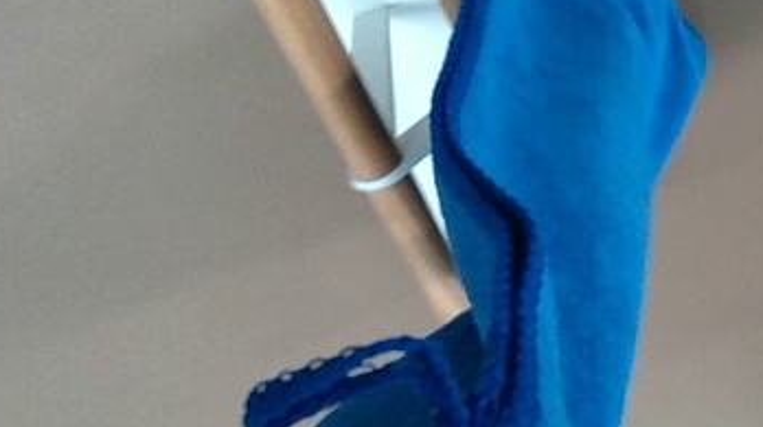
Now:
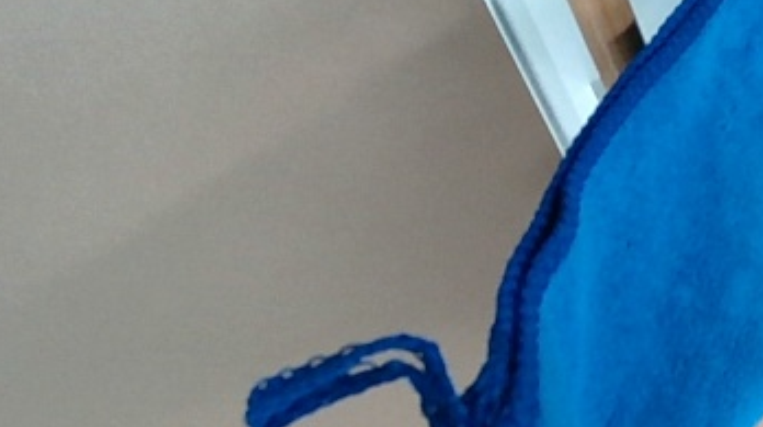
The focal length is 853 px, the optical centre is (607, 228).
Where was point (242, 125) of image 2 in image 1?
out of view
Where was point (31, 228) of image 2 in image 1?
out of view
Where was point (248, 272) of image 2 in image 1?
out of view
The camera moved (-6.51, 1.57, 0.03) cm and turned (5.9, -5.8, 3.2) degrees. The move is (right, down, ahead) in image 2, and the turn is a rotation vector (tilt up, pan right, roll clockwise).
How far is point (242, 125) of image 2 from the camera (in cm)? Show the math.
Match in image 1: out of view, so can't triangulate
Estimated depth ≈ 35.0 cm
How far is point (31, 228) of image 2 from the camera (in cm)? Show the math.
Match in image 1: out of view, so can't triangulate
Estimated depth ≈ 35.5 cm
